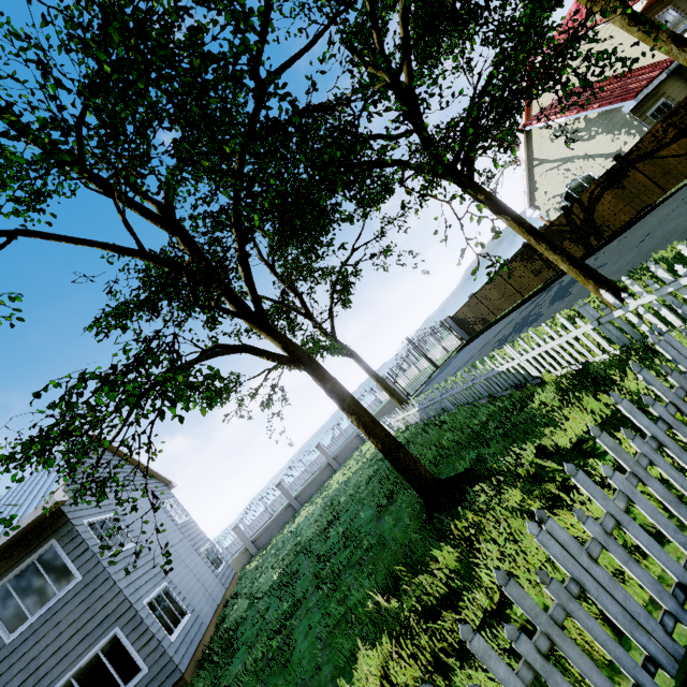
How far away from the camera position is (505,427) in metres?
6.41

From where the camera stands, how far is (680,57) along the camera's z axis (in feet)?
38.9

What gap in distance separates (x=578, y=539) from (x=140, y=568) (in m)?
12.9

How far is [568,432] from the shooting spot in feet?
15.3

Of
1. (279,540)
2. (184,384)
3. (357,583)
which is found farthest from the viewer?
(279,540)

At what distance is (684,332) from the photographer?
299 cm

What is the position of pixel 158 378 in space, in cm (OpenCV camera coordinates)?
(-190, 36, 353)

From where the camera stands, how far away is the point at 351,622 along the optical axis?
5094 millimetres

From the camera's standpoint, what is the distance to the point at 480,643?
6.42 feet

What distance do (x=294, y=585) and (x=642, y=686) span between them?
29.4ft

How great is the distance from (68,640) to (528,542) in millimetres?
12070

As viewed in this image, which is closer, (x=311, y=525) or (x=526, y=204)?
(x=311, y=525)

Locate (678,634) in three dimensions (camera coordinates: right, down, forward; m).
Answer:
(2.14, 1.86, 2.19)

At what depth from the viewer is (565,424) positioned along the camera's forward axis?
482 centimetres

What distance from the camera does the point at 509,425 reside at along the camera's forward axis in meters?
6.72

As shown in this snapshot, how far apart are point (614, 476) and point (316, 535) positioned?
11.1 m

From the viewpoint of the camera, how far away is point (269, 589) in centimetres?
1095

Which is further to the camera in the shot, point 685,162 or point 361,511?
point 685,162

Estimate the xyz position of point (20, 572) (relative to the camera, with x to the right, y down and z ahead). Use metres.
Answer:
(-8.80, 6.25, 9.37)

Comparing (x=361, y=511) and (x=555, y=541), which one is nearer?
(x=555, y=541)

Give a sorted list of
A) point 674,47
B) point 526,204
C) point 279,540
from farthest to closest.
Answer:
point 526,204 → point 279,540 → point 674,47

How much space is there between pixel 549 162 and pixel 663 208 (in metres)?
8.50

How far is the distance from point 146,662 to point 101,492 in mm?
6639
